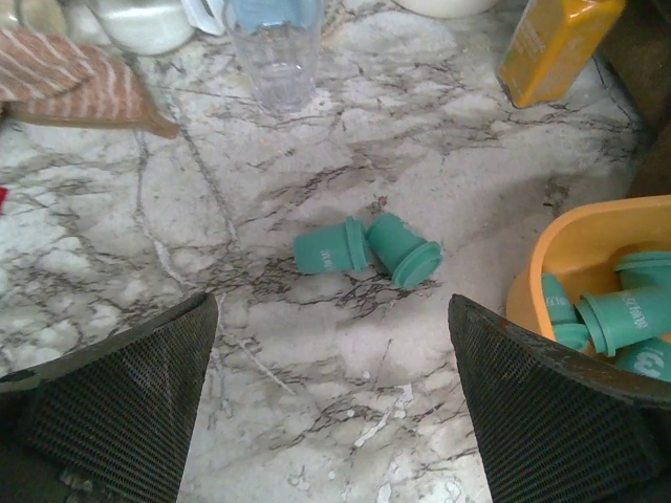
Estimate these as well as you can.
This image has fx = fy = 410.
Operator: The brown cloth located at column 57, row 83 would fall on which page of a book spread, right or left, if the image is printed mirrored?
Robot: right
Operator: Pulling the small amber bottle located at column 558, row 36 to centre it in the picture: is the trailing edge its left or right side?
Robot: right
